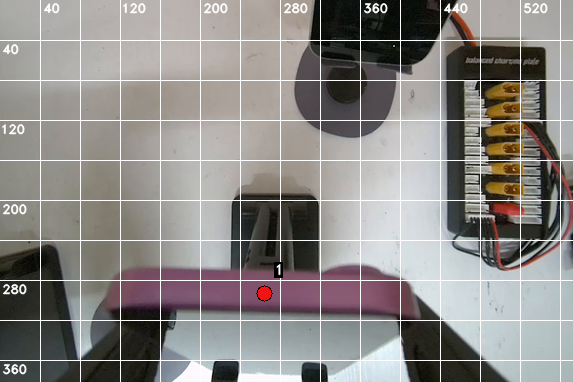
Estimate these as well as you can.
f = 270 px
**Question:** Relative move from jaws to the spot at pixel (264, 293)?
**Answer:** Left: 0.3cm, then up: 3.8cm, then back: 2.4cm.

